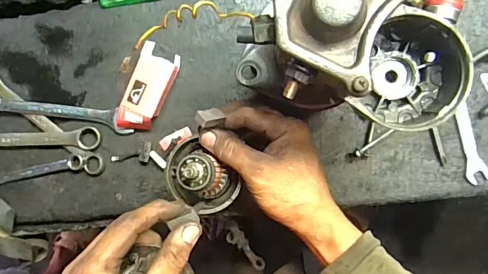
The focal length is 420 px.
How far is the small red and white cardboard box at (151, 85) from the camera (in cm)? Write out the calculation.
Edges: (154, 42), (119, 129)
Real span ~ 11.1 cm
Span in pixels = sqrt((154 - 119)**2 + (129 - 42)**2) = 94 px
Depth = focal length * real span / span in pixels = 420 * 11.1 / 94 = 49.6 cm
